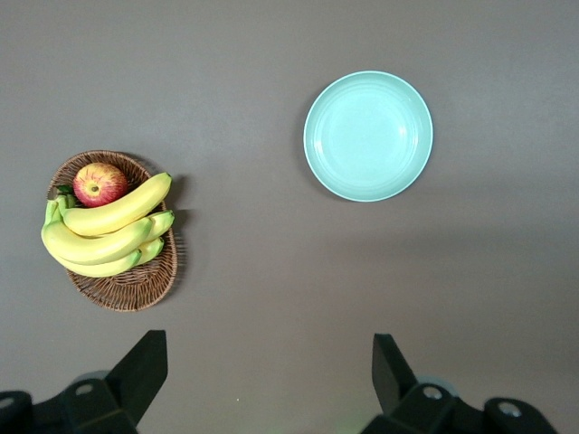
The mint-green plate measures 7.8 inches across.
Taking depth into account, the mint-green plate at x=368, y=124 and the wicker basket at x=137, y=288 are 19.1 inches apart.
